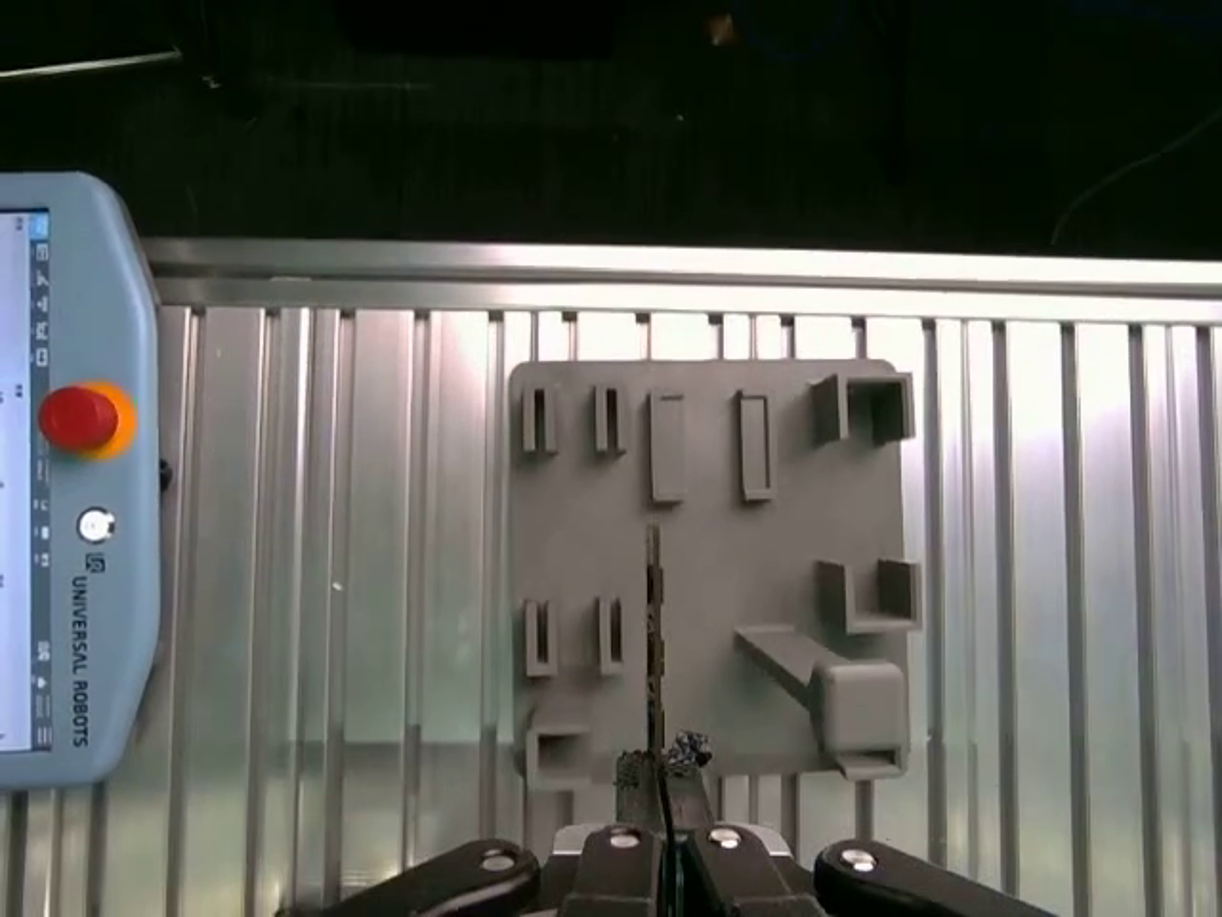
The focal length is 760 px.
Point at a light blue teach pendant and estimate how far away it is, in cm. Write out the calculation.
Position in the image: (67, 480)
Opposite edges: (81, 172), (81, 784)
Apparent size = 784 − 172 = 612 px
True size ≈ 29.2 cm
Distance = focal length × true size / apparent size = 760 × 29.2 / 612 = 36.3 cm
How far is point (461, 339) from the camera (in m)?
0.403
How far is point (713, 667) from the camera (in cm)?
39.4
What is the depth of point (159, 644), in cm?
38.8
